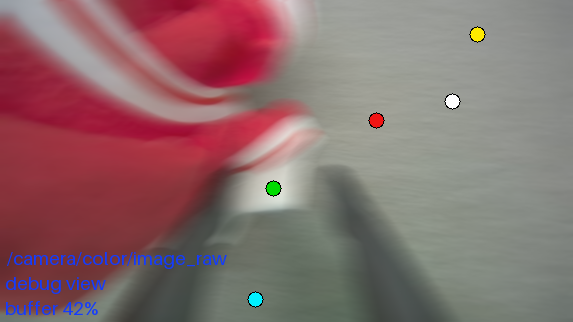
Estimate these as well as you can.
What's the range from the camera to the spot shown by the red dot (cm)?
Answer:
Depth: 12.9 centimetres.
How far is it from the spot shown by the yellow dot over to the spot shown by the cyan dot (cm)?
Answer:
About 21.5 centimetres.
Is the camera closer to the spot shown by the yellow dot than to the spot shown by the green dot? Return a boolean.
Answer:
False
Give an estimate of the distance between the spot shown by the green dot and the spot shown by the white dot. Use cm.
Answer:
About 11.6 centimetres, straight-line.
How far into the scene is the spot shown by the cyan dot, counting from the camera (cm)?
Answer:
Close to 11.0 centimetres.
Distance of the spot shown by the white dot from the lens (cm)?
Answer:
Estimated at 12.7 centimetres.
